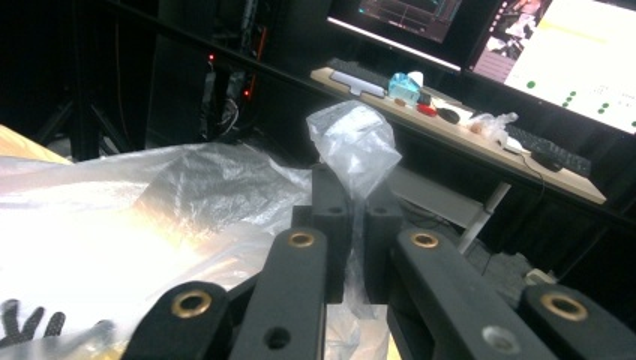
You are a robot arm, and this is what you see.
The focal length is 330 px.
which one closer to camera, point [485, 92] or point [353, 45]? point [485, 92]
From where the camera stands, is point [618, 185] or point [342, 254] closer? point [342, 254]
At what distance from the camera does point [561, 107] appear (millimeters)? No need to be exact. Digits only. 1168
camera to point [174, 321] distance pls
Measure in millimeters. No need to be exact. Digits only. 52
